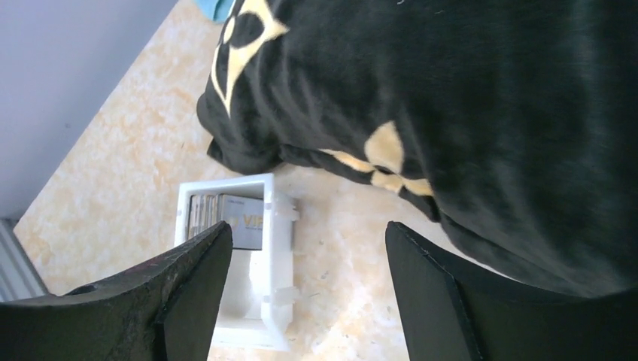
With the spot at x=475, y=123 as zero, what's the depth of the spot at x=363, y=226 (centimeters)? 17.7 centimeters
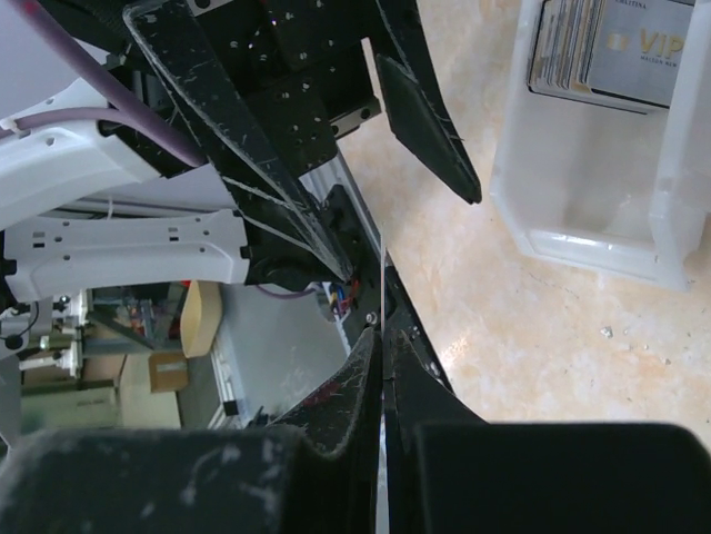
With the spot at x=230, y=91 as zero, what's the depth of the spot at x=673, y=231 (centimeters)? 4.6 centimeters
